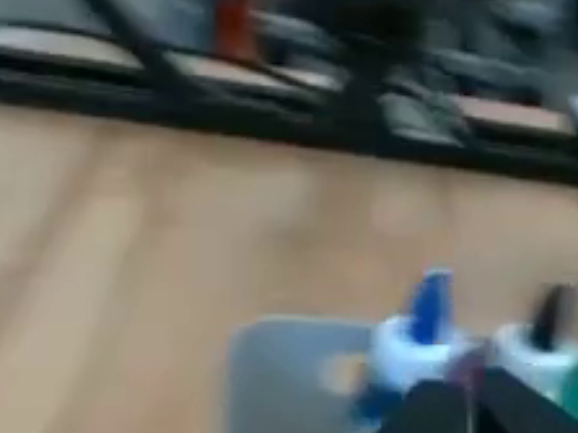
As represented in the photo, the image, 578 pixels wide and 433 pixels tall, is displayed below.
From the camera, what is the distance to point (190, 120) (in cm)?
66.4

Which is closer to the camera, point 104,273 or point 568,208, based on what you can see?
point 104,273

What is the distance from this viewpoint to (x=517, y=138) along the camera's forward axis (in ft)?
2.289

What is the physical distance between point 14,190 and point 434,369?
1.178ft

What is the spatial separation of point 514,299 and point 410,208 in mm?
119

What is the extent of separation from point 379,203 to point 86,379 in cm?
26.8

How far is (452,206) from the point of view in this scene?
604 millimetres

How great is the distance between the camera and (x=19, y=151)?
59.8cm

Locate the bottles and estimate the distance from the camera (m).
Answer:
(421,340), 0.274 m

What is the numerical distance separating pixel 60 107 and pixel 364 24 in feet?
0.784

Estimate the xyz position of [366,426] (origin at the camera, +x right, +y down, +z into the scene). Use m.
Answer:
(0.027, 0.072, 0.282)

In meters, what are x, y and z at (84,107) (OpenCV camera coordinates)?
(-0.152, -0.082, 0.664)

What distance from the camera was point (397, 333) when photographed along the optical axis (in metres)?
0.280

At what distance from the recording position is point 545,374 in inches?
10.42

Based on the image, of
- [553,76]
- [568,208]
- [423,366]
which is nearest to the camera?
[423,366]

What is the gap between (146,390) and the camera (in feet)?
1.287

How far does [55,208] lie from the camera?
0.531 m
